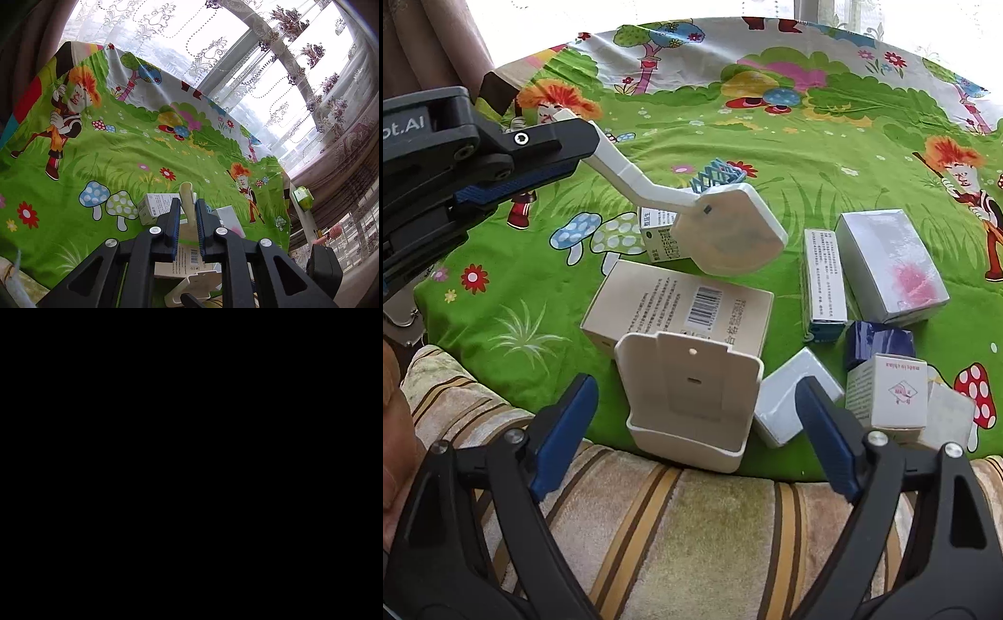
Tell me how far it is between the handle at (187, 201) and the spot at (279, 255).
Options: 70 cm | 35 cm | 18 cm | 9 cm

9 cm

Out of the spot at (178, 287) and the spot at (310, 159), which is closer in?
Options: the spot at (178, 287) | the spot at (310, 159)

the spot at (178, 287)

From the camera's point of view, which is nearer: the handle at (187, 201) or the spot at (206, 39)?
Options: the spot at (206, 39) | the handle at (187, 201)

the handle at (187, 201)

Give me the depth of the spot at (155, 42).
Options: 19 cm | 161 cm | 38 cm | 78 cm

38 cm

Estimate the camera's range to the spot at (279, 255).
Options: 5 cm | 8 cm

5 cm

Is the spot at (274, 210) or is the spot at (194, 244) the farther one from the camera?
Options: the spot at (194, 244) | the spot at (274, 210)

the spot at (274, 210)

